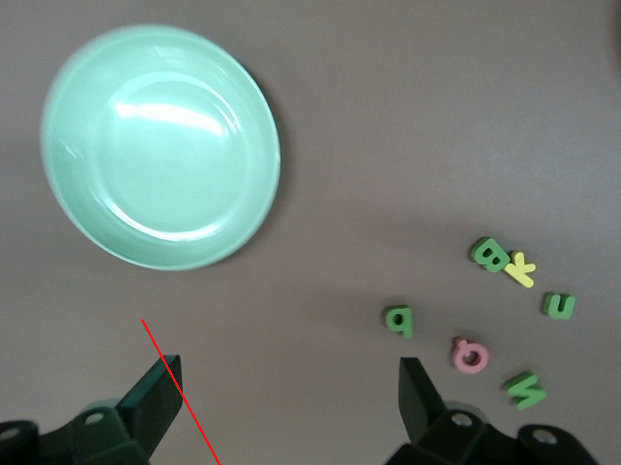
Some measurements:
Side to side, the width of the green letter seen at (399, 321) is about 1.1 inches.
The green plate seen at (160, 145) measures 7.9 inches across.
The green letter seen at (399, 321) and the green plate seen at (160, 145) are 11.0 inches apart.
